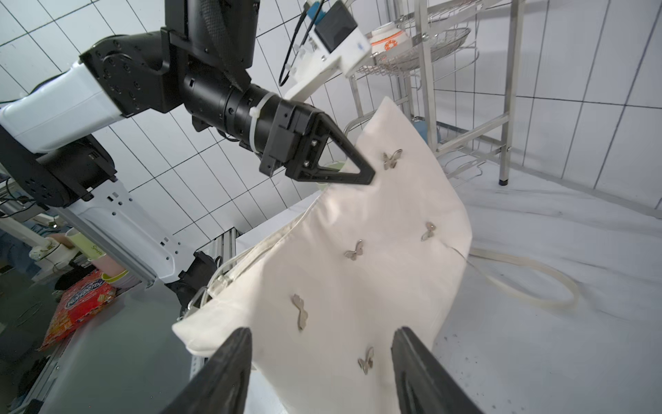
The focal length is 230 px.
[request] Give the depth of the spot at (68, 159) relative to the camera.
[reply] It's about 33.6 centimeters away.
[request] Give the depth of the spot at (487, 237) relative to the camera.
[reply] It's about 43.4 centimeters away.
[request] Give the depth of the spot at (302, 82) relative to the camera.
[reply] It's about 21.7 centimeters away.
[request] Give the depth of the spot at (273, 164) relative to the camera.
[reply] It's about 20.9 centimeters away.
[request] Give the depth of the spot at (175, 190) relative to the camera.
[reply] It's about 71.8 centimeters away.
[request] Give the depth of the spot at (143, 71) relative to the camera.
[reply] It's about 21.8 centimeters away.
